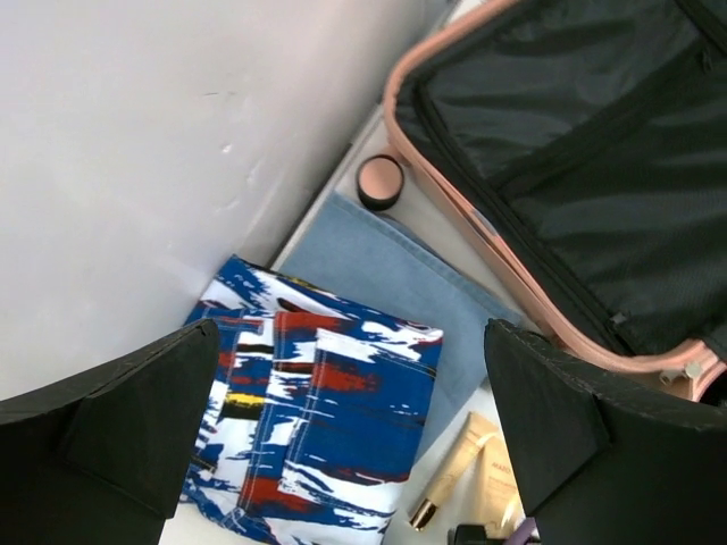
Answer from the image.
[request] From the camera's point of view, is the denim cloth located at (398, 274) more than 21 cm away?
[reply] yes
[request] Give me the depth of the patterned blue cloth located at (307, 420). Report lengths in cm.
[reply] approx. 41.7 cm
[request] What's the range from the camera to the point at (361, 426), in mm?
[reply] approx. 408 mm
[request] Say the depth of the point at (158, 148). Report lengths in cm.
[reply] approx. 34.7 cm
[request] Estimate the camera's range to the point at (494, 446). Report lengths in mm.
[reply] approx. 445 mm
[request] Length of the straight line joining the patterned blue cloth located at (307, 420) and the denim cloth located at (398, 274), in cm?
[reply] approx. 17.3 cm
